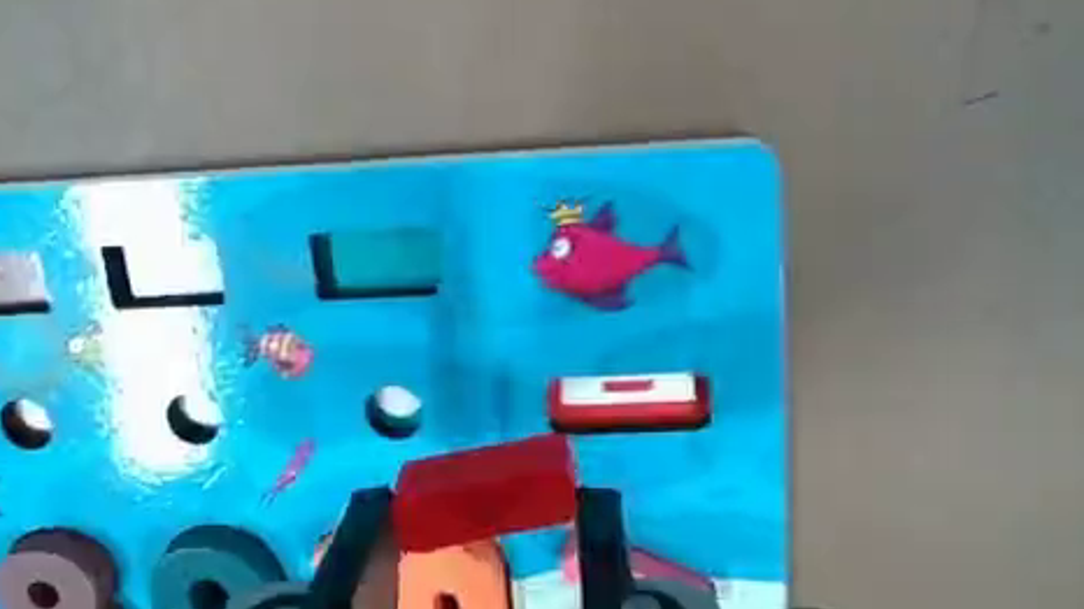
> What gripper opening do I need for the small red block located at (x=461, y=498)?
(a) 6.0 centimetres
(b) 1.5 centimetres
(c) 3.0 centimetres
(b)
> Please estimate the real-world length of the small red block located at (x=461, y=498), taking its longest visible dimension.
(a) 3.0 centimetres
(b) 0.8 centimetres
(c) 1.2 centimetres
(d) 1.9 centimetres
(a)
